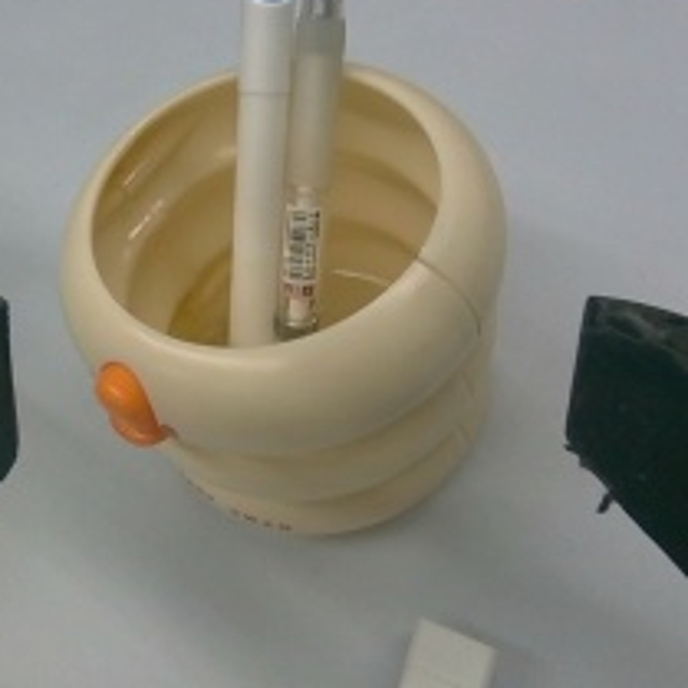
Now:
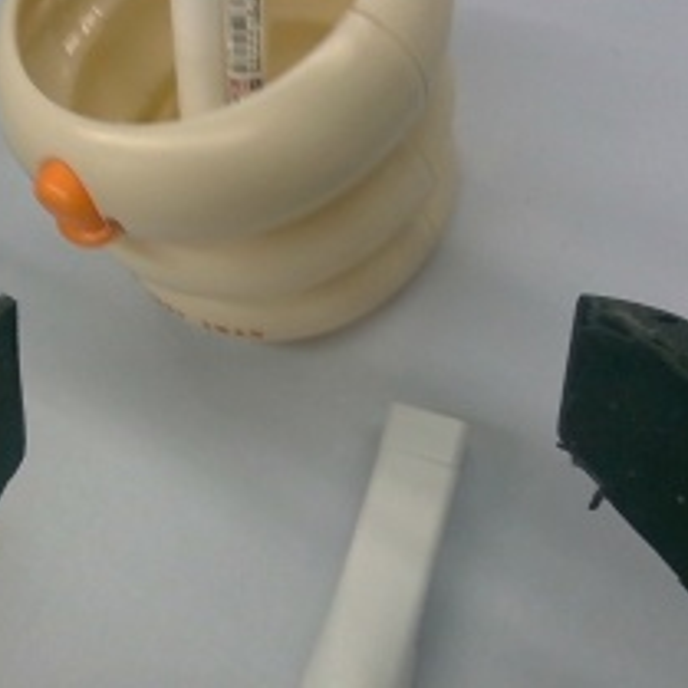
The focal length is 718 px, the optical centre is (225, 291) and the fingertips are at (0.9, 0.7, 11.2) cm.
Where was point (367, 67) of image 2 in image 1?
[426, 313]
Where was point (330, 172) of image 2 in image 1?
[383, 406]
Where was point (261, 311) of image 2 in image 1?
[293, 509]
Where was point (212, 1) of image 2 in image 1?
[274, 215]
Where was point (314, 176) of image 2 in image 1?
[367, 409]
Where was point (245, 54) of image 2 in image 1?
[301, 263]
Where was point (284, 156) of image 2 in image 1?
[341, 391]
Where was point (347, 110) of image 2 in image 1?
[405, 352]
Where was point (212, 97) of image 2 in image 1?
[264, 299]
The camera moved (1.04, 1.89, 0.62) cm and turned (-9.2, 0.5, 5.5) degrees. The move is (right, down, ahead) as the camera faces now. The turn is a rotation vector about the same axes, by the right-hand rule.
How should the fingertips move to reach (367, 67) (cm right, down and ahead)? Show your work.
Match in image 1: (426, 313)
Lens distortion: small
Corrected for the turn = (426, 313) rotated by (9.2, -0.5, -5.5) degrees = (417, 178)
Disparity in y = 178 - 67 = 111 px
Pixels from centre = 178 - 291 = -113 px
Depth = (focal length * move down - pixels from centre * move ahead) / disparity = (718 * 1.89 - (-113) * 0.62) / 111 = (1357.02 - (-70.06)) / 111 = 1427.08 / 111 = 12.9 cm
Right of the camera = (x - centre x) * depth / focal length = (367 - 225) * 12.9 / 718 = 2.6 cm
Down from the camera = (y - centre y) * depth / focal length = (67 - 291) * 12.9 / 718 = -4.0 cm
From the fingertips = (right, down, depth) - fingertips = (2.6, -4.0, 12.9) - (0.9, 0.7, 11.2) = (1.7, -4.7, 1.7) cm
If I closed now, would that point be between the fingertips? no
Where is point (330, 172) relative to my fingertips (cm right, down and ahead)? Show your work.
Match in image 1: (383, 406)
Lens distortion: small
Corrected for the turn = (383, 406) rotated by (9.2, -0.5, -5.5) degrees = (379, 275)
Disparity in y = 275 - 172 = 103 px
Pixels from centre = 275 - 291 = -16 px
Depth = (focal length * move down - pixels from centre * move ahead) / disparity = (718 * 1.89 - (-16) * 0.62) / 103 = (1357.02 - (-9.92)) / 103 = 1366.94 / 103 = 13.3 cm
Right of the camera = (x - centre x) * depth / focal length = (330 - 225) * 13.3 / 718 = 1.9 cm
Down from the camera = (y - centre y) * depth / focal length = (172 - 291) * 13.3 / 718 = -2.2 cm
From the fingertips = (right, down, depth) - fingertips = (1.9, -2.2, 13.3) - (0.9, 0.7, 11.2) = (1.0, -2.9, 2.1) cm
If I closed now, would that point be between the fingertips? no
